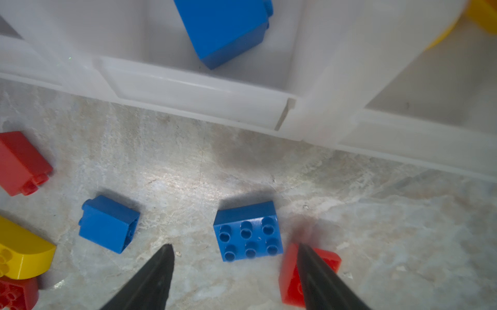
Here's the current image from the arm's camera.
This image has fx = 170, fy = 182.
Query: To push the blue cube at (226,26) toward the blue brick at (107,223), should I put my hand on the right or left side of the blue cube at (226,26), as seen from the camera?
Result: Right
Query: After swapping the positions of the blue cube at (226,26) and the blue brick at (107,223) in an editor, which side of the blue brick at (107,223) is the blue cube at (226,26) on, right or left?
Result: Left
